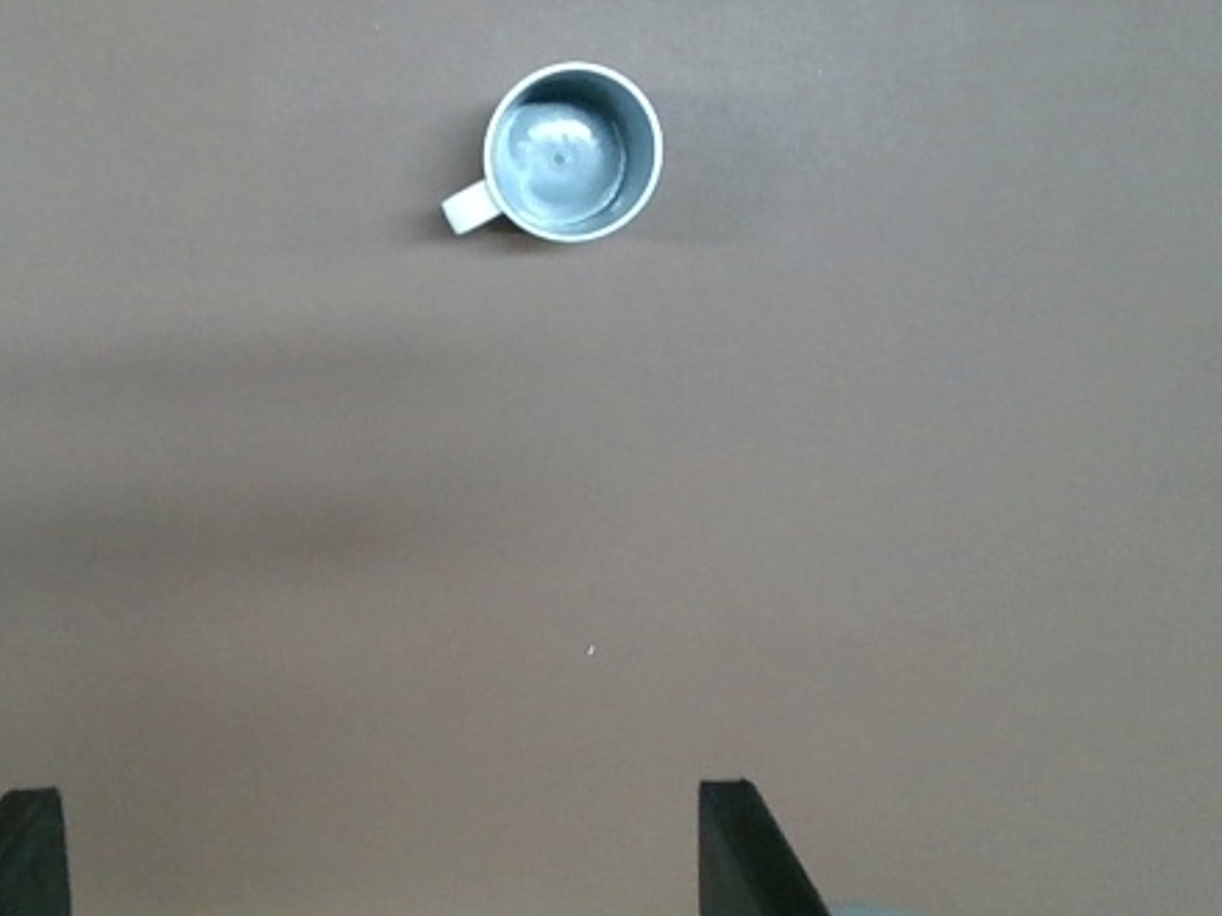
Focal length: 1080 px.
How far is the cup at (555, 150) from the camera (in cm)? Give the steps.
Actual span ≈ 9.2 cm
Edge pixels: (485, 144), (660, 160)
Apparent span = √((660 - 485)² + (160 - 144)²) = 176 px
Distance = focal length · actual span / apparent span = 1080 · 9.2 / 176 = 56.5 cm
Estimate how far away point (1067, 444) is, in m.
0.617
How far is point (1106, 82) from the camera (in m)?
0.575
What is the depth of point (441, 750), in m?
0.672
